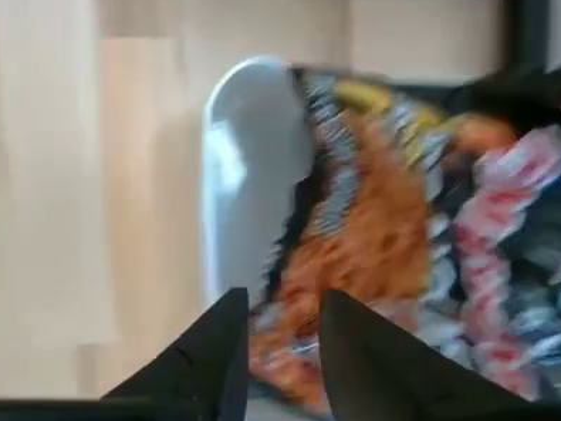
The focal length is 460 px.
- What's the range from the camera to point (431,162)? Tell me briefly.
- It's 17.4 cm away.
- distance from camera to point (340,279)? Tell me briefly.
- The camera is 16.3 cm from point (340,279).
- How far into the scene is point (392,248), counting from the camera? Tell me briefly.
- It's 16.9 cm away.
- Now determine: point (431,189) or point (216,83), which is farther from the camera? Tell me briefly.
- Point (216,83) is further.
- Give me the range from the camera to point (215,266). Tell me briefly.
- Depth: 22.9 cm.
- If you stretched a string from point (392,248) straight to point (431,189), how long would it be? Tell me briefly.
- roughly 2.6 cm
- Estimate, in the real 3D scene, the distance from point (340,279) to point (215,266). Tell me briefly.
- Looks like 8.5 cm.
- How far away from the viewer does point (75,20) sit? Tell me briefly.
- Around 20.6 cm.
